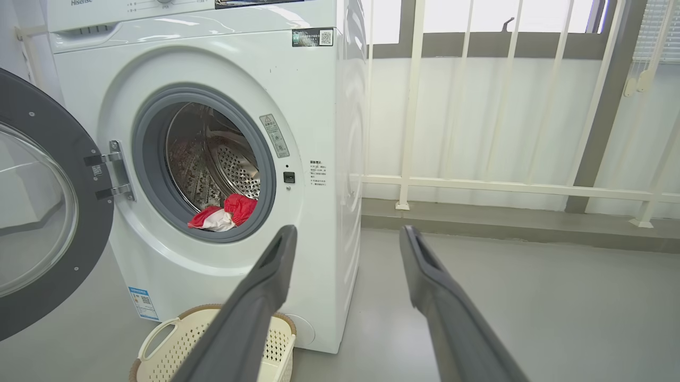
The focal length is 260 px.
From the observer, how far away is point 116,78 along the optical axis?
18.94 inches

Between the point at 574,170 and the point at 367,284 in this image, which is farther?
the point at 574,170

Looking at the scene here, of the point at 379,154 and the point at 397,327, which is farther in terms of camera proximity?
the point at 379,154

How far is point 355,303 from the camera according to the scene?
2.599 ft

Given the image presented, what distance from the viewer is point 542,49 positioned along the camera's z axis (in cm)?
109.1

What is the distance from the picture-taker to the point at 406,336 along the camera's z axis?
0.68 m

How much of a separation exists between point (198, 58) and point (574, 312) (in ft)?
3.79

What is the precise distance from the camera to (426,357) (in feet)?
2.01

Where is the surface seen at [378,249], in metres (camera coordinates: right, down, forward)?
(0.173, 0.255, 1.089)

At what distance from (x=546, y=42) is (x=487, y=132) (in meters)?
0.44

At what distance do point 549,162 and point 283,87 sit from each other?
1.40 m

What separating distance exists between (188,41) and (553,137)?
59.25 inches

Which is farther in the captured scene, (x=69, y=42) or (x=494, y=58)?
(x=494, y=58)

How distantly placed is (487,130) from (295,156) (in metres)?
1.14

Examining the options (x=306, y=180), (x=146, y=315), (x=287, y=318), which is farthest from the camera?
(x=146, y=315)

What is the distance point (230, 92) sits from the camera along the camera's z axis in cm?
46.5

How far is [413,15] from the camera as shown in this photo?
1.10 metres

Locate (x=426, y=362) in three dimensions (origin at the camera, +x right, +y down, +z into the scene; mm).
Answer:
(214, 416, 604)

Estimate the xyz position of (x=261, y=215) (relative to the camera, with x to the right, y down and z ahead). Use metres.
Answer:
(-0.160, 0.056, 0.540)

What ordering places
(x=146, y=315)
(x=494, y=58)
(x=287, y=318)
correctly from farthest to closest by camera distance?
1. (x=494, y=58)
2. (x=146, y=315)
3. (x=287, y=318)

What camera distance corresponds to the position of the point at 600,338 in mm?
636

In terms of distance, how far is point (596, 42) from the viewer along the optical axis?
1038 mm

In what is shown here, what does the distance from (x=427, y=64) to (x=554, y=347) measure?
1.14m
